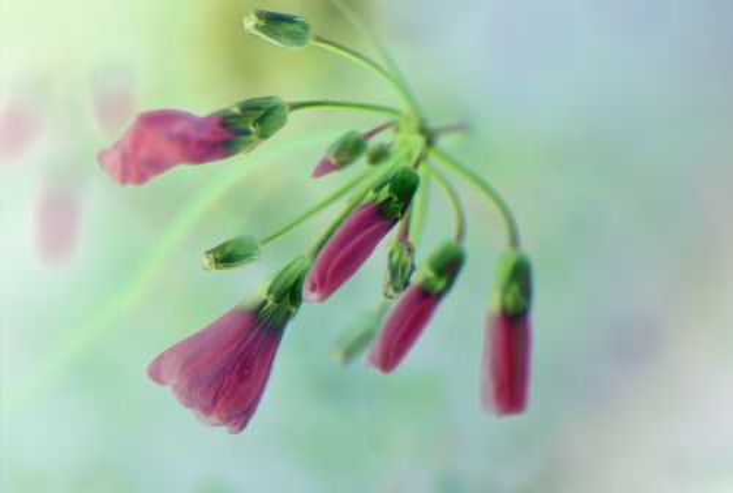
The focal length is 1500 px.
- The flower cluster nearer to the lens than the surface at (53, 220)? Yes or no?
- Yes
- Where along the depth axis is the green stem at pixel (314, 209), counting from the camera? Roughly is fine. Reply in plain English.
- Roughly 5 in.
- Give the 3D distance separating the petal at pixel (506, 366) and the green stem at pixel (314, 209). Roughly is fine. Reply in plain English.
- Just about 1 in.
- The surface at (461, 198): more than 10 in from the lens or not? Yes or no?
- No
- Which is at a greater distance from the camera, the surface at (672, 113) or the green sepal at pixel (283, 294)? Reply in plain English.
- The surface at (672, 113) is the more distant one.
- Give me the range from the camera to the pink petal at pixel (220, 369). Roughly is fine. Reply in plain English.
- Looks like 5 in.
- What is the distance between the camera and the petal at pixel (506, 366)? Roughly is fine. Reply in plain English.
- I'd estimate 6 in.
